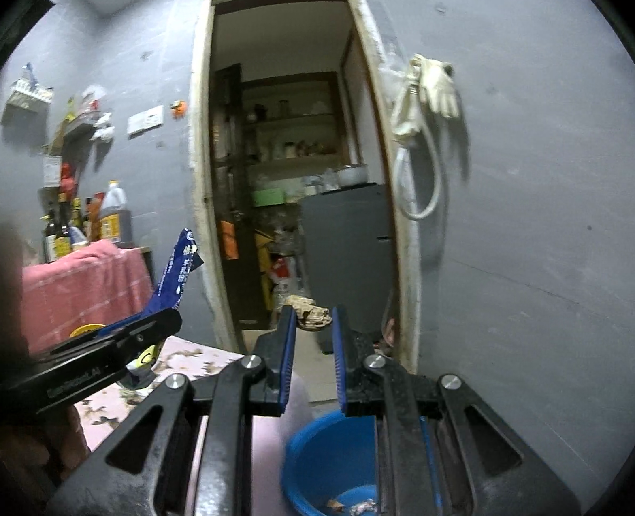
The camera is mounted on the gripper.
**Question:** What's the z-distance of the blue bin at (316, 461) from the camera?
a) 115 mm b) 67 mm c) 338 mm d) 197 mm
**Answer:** c)

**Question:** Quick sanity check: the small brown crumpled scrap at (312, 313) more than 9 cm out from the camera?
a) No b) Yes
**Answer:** b)

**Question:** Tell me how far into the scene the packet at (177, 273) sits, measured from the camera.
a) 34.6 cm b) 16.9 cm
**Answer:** b)

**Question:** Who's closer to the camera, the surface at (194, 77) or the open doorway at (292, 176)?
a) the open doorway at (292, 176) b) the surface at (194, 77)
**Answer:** b)

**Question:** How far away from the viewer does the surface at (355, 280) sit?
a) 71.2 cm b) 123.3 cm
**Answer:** b)

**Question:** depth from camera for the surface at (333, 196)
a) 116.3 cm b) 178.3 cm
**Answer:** a)

